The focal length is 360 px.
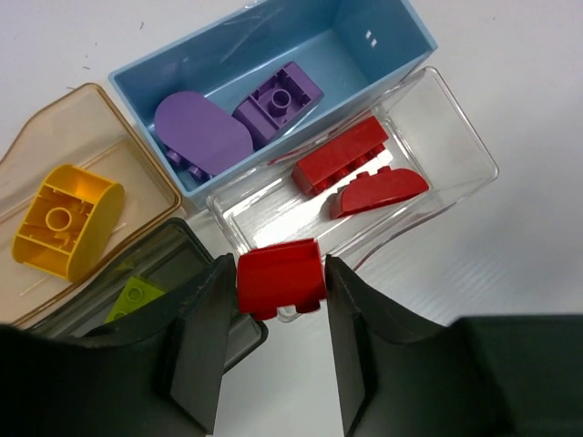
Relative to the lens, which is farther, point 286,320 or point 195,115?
point 286,320

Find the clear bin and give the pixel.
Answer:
[460, 150]

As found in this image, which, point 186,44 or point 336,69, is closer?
point 186,44

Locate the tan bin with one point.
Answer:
[55,137]

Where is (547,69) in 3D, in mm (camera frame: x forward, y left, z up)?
(305, -218, 129)

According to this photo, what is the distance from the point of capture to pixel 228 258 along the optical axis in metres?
0.145

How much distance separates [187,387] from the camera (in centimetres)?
8.7

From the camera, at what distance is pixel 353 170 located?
0.241 m

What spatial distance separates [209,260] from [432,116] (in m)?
0.209

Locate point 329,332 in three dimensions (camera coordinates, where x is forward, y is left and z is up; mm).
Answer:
(253, -24, -81)

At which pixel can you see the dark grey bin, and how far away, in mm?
[178,246], 242 mm

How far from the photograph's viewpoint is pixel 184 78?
0.215m

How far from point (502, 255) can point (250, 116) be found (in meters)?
0.222

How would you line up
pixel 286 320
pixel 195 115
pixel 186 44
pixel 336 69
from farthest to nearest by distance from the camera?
1. pixel 336 69
2. pixel 286 320
3. pixel 195 115
4. pixel 186 44

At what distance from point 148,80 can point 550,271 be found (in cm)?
32.4

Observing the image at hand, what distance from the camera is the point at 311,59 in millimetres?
268

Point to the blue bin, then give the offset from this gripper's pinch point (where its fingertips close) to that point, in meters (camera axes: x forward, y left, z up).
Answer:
(387, 36), offset (0.080, -0.067, 0.136)

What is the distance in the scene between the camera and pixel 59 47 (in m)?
0.244

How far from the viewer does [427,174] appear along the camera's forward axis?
0.278 m

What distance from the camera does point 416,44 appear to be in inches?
8.33

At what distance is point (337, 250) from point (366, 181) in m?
0.057

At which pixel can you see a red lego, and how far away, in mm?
(281, 280), 142 mm
